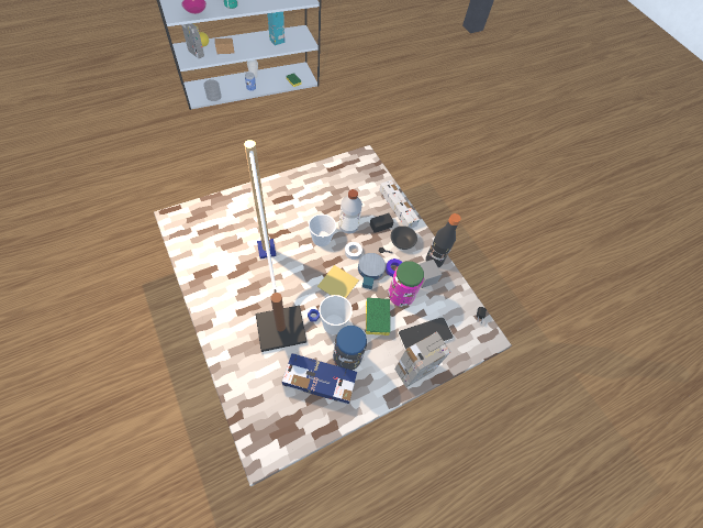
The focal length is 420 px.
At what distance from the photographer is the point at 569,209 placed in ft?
7.937

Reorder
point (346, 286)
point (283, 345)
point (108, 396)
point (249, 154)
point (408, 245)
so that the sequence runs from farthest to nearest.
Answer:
point (108, 396), point (408, 245), point (346, 286), point (283, 345), point (249, 154)

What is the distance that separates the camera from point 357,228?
1.405m

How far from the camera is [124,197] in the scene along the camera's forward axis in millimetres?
2193

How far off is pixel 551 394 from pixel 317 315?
48.94 inches

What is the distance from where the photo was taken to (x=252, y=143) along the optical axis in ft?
3.147

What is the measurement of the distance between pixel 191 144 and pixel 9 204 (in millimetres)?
939

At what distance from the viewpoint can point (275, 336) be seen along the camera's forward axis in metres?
1.186

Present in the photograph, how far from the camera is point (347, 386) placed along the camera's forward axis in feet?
3.639

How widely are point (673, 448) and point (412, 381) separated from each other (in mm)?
1460

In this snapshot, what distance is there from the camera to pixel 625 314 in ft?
6.885

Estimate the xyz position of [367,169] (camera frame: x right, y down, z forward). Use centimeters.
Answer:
(5.9, -34.8, 155.6)

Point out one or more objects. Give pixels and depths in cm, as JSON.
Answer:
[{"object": "bottle", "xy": [350, 212], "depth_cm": 130.6}, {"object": "cube", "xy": [430, 273], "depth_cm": 128.5}, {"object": "can", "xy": [371, 265], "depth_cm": 130.8}, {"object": "bowl", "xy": [403, 238], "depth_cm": 140.9}]

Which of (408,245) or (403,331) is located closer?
(403,331)

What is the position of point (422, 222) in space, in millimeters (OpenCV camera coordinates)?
(245, -142, 1454)

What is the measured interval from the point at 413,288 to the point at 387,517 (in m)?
0.956

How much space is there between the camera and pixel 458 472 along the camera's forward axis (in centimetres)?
166.4

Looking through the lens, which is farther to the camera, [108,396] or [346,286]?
[108,396]
